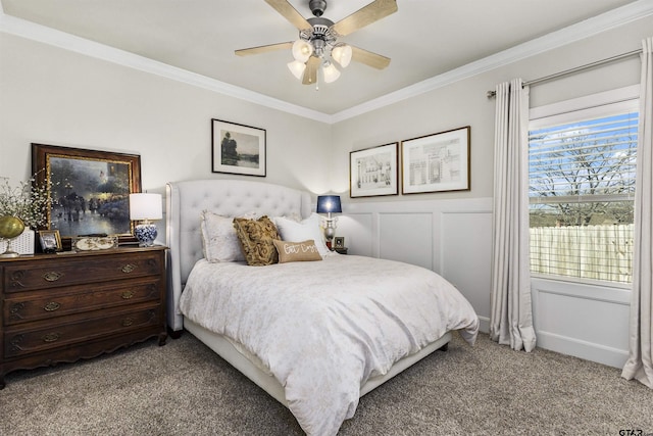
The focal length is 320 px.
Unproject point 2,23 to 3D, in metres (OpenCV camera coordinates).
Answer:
(-2.41, -1.44, 2.38)

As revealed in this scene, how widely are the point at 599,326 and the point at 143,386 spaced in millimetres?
3319

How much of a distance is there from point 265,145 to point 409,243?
213 cm

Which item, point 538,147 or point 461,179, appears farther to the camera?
point 461,179

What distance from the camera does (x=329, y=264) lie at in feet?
8.90

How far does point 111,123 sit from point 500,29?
3390 mm

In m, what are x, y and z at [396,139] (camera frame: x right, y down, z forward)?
(0.85, -0.95, 3.88)

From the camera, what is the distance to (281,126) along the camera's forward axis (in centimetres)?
419

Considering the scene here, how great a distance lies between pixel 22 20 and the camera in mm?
2428

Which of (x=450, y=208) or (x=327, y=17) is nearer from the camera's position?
(x=327, y=17)

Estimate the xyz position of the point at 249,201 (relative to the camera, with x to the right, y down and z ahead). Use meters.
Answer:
(-0.88, -0.19, 3.67)

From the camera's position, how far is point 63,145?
104 inches

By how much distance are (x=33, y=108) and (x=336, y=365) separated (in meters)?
3.00

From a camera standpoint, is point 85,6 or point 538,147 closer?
point 85,6

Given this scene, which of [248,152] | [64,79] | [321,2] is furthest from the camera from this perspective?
[248,152]

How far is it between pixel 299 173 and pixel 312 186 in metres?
0.29

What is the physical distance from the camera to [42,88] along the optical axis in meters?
2.56

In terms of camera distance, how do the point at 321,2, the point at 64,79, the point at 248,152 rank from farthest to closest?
the point at 248,152
the point at 64,79
the point at 321,2

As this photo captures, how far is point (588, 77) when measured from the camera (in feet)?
8.16

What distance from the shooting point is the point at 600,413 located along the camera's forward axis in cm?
181

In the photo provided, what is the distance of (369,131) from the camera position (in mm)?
4191

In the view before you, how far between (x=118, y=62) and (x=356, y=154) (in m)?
2.76

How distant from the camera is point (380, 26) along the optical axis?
2465mm
